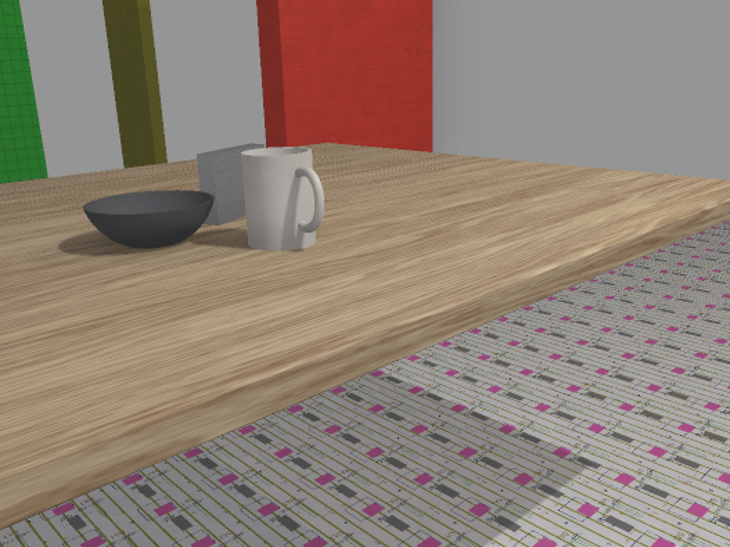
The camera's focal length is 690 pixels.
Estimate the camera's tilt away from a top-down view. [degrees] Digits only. 73
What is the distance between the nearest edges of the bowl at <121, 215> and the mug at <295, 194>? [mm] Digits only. 41
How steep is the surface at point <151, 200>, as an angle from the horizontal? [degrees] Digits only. 67
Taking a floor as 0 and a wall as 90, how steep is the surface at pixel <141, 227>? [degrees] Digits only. 61
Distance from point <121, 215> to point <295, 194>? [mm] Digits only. 179
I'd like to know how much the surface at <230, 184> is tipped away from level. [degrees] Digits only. 90
